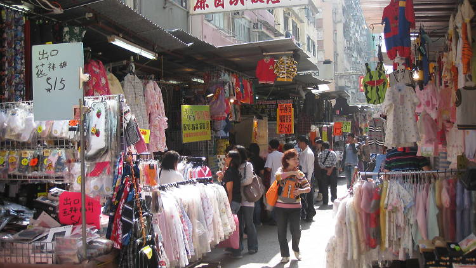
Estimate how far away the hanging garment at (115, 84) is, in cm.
716.4
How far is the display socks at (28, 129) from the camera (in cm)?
510.9
